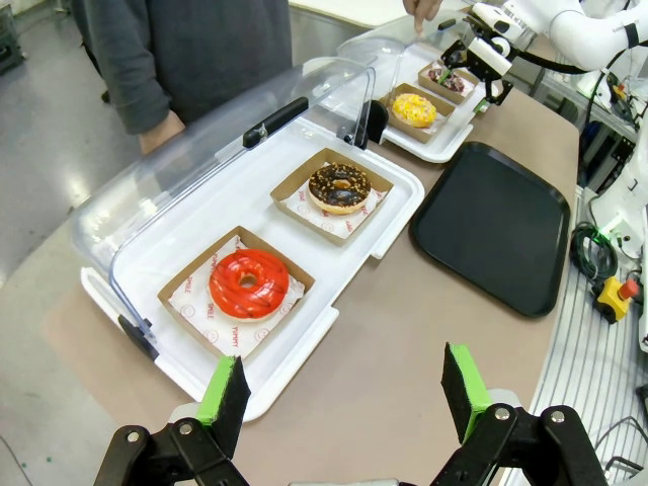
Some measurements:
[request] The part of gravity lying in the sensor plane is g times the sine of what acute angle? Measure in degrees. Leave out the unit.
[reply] 36
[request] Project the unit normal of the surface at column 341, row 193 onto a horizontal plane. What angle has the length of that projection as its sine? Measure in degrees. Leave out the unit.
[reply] 2
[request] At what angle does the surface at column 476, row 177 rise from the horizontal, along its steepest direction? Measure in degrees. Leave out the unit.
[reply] 1
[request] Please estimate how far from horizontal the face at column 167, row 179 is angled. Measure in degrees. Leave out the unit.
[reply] 9
